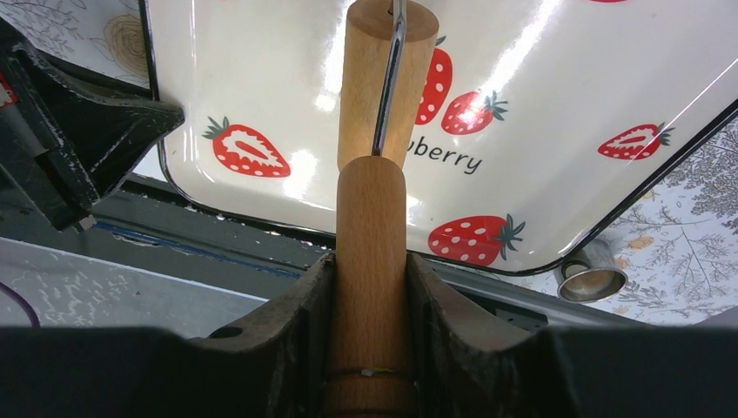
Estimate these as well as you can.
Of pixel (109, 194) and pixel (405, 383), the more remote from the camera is pixel (109, 194).
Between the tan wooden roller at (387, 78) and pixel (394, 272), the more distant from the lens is the tan wooden roller at (387, 78).
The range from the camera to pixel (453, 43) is 22.3 cm.
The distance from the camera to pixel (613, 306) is 43.8 cm.
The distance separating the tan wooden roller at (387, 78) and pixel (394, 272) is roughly 8.2 cm.
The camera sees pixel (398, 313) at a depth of 12.0 cm.
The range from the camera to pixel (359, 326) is 11.5 cm.
